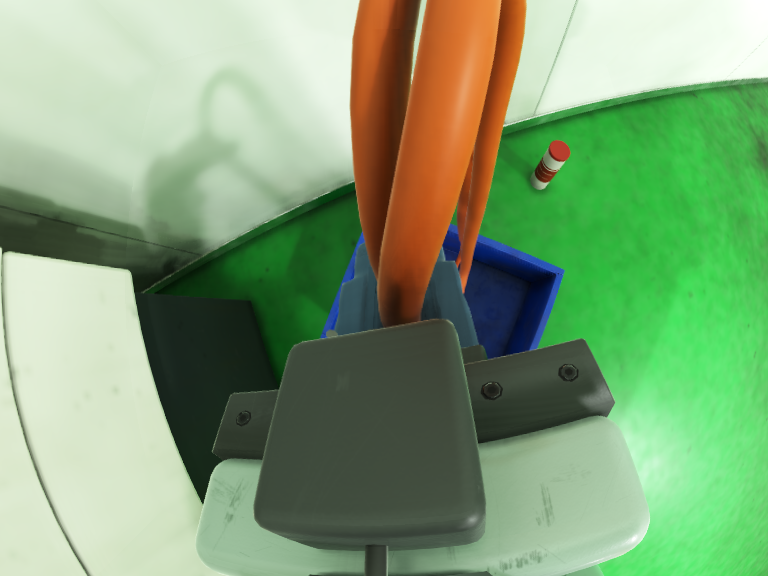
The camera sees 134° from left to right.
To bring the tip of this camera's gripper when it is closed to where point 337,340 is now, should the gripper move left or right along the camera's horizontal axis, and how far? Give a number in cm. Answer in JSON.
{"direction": "left", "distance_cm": 1.7}

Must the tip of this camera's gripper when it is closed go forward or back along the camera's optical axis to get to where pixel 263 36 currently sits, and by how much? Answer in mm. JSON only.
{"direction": "forward", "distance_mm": 192}

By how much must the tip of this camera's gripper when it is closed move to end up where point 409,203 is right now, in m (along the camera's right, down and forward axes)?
(-0.005, 0.000, -0.105)

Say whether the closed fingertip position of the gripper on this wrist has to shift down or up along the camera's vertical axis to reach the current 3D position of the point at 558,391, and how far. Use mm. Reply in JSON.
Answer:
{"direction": "down", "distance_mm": 35}

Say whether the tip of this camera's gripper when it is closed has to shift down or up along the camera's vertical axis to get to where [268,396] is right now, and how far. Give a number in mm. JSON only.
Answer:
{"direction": "down", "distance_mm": 42}

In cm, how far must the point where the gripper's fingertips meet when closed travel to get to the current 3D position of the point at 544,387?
10.5

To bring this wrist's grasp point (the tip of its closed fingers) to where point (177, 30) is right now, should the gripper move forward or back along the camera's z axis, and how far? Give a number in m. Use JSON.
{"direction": "forward", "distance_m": 0.115}

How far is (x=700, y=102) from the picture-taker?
747 mm

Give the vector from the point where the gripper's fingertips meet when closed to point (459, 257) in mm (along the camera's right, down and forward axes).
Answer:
(162, -55, 575)

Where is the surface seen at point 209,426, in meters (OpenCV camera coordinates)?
(-0.387, 0.307, 0.616)

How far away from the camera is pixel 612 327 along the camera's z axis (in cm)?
80.2

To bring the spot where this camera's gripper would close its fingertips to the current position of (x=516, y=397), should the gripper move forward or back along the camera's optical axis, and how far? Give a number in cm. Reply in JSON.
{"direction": "back", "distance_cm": 9.5}

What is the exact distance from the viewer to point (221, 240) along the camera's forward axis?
37.52 inches

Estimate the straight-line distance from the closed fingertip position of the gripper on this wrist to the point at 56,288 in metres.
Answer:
0.469

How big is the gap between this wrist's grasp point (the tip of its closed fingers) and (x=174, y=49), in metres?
0.448

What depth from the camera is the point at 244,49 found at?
14.10 inches

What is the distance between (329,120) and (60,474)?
0.739 metres

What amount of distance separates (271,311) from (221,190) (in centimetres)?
42.5

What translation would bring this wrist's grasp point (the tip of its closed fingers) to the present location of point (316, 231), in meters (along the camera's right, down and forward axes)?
(-0.215, -0.158, 0.822)

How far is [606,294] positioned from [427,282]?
981 millimetres
